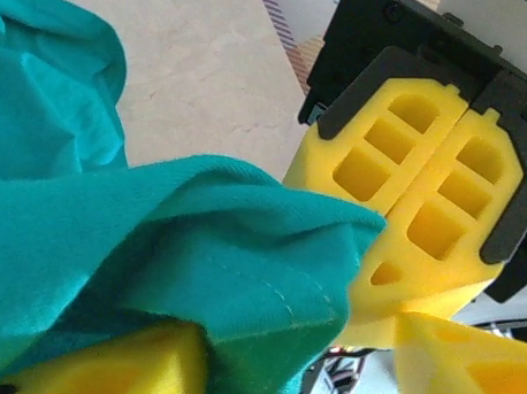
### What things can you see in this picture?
There is a teal cloth, yellow gripper parts with cut-out holes, black mechanical parts, some wires and a pale surface.

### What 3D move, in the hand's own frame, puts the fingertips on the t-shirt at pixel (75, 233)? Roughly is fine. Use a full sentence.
For the tool tip to get to the t-shirt at pixel (75, 233), move it 3 cm to the left, 4 cm up and 2 cm back.

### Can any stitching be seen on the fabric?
Yes, there is a line of stitching.

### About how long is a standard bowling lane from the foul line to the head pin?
About 18.3 metres (60 feet)

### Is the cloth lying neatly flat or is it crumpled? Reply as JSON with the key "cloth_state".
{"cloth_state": "crumpled"}

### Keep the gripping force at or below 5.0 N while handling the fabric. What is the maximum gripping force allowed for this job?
5.0 N

